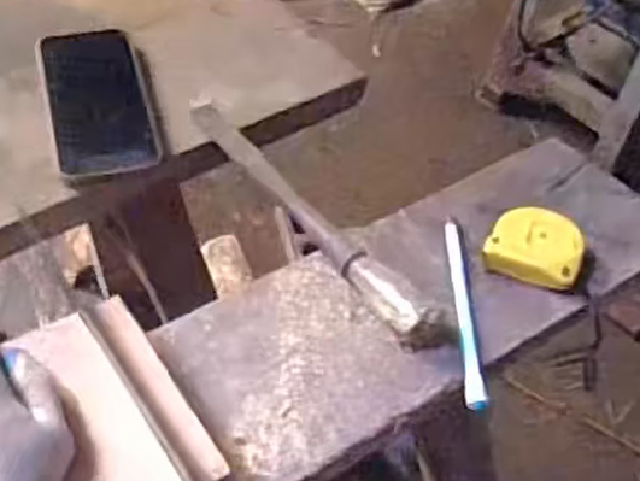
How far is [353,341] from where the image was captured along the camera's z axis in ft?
1.741

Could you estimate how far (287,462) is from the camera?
47.2 cm

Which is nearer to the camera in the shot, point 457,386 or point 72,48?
point 457,386

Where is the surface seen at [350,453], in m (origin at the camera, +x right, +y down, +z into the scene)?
(0.016, 0.120, 0.483)

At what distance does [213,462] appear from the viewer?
430 mm

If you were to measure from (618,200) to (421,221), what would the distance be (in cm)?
14.7

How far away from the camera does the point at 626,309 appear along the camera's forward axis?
113.2 cm

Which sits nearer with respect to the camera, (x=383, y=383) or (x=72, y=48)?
(x=383, y=383)

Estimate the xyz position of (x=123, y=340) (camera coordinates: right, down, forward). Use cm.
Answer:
(-10.8, 5.5, 46.4)

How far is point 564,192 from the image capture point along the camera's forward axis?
636mm

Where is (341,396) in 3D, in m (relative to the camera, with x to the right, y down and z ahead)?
(0.012, 0.091, 0.503)

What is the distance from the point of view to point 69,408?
0.439 metres

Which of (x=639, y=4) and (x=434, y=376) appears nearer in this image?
(x=434, y=376)

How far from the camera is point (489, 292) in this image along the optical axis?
564 millimetres

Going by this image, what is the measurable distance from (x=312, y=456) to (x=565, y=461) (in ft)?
1.947

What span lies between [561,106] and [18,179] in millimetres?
915

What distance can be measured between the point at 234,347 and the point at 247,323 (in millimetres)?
19

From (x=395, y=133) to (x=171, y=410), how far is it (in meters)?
1.075

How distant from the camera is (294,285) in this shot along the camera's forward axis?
0.565m

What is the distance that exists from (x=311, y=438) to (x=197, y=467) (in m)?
0.082

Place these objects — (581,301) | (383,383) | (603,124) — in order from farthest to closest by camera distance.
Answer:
(603,124) > (581,301) > (383,383)

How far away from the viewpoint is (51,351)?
0.465 metres

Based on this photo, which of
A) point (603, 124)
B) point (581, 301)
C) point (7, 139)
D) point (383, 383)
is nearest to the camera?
point (383, 383)
